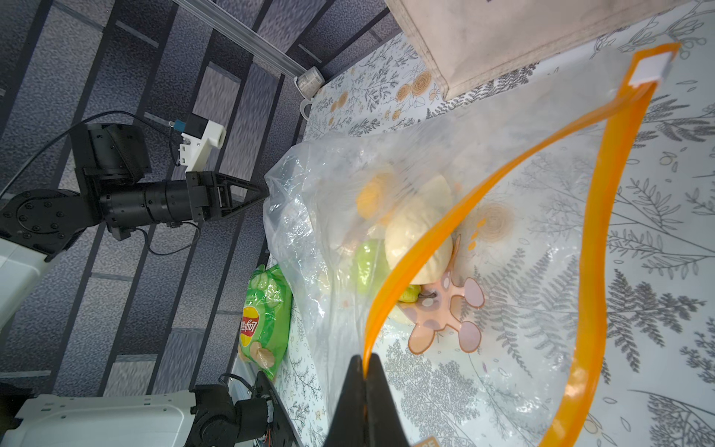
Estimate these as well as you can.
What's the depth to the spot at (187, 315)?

66.4 cm

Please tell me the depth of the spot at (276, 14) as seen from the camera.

59.2 cm

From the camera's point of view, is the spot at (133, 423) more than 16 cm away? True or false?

True

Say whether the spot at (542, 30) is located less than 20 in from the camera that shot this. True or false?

True

